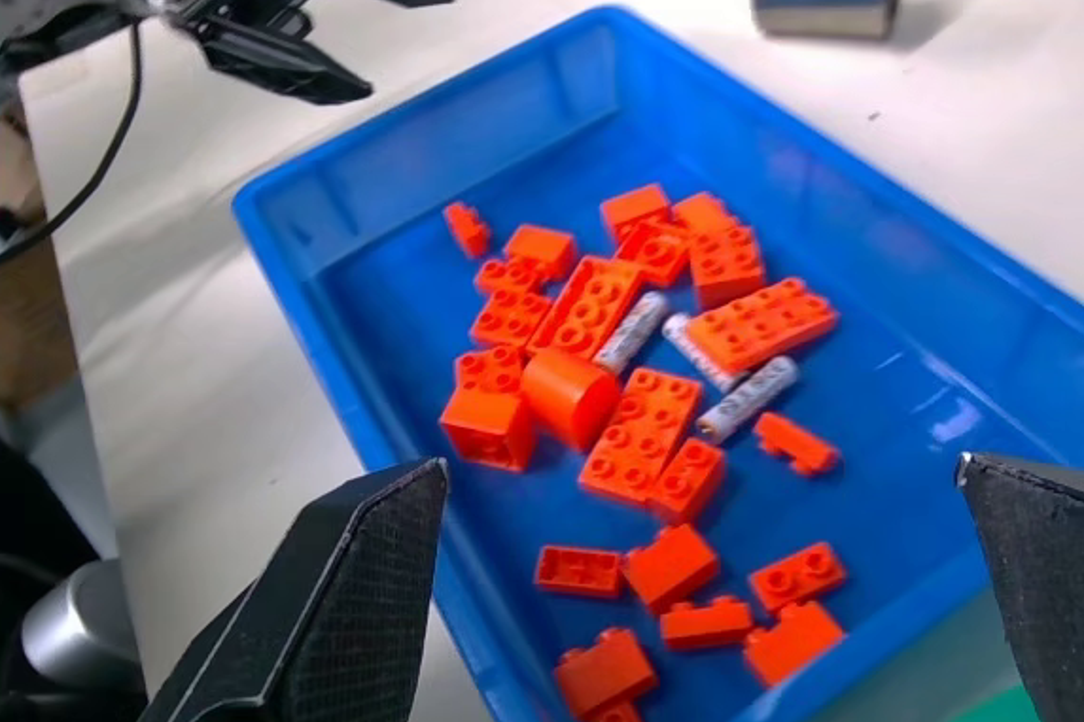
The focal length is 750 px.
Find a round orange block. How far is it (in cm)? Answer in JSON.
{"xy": [572, 394], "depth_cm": 29.6}
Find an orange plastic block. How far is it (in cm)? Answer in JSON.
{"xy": [757, 327], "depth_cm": 31.9}
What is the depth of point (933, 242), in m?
0.273
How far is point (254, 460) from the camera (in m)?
0.350
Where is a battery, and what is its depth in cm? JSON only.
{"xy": [778, 375], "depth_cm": 30.6}
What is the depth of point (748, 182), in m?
0.362
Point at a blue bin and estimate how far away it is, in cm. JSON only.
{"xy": [954, 352], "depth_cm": 29.3}
